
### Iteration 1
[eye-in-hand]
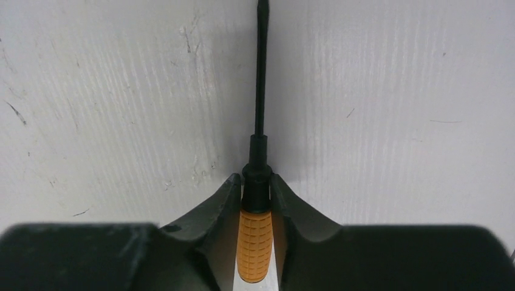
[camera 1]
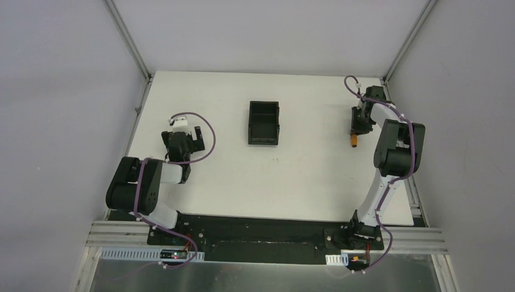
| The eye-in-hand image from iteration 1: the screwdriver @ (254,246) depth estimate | 14.3 centimetres. |

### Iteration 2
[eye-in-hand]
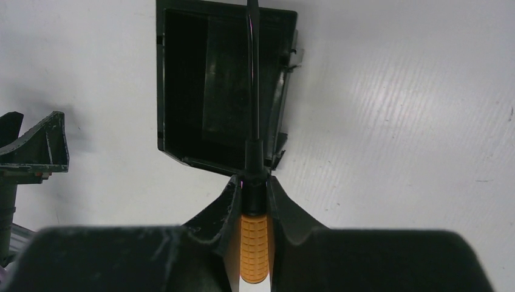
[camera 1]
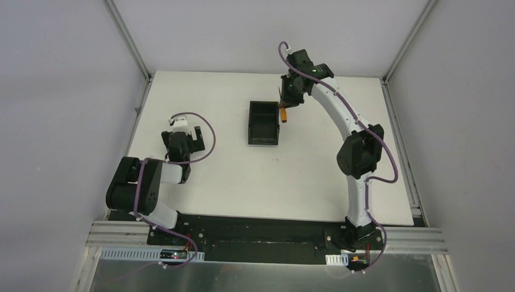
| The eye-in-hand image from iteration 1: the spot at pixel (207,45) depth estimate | 11.9 centimetres. |

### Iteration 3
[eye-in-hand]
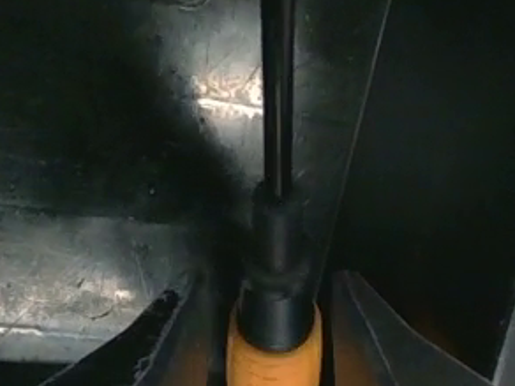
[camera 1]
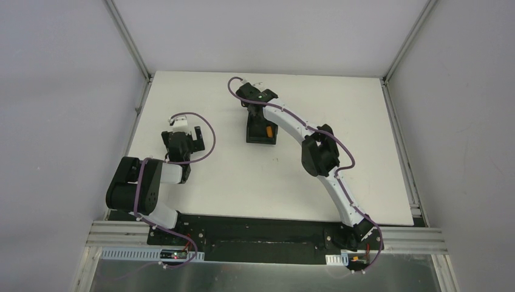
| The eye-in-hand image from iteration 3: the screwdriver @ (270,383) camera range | 15.6 centimetres. |
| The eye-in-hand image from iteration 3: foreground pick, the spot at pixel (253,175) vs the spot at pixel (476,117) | The spot at pixel (476,117). |
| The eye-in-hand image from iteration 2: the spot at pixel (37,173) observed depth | 32.2 centimetres. |
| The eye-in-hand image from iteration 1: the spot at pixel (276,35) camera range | 11.7 centimetres. |
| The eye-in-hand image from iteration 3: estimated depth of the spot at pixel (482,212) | 14.1 centimetres. |
